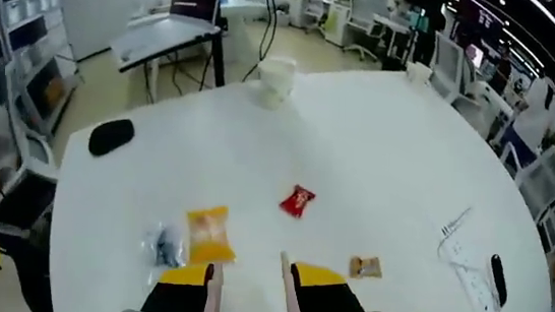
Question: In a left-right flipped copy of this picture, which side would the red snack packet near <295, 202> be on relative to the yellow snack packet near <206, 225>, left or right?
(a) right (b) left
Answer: b

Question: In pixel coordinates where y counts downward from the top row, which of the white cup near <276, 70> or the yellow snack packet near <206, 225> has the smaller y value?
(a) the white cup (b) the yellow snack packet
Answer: a

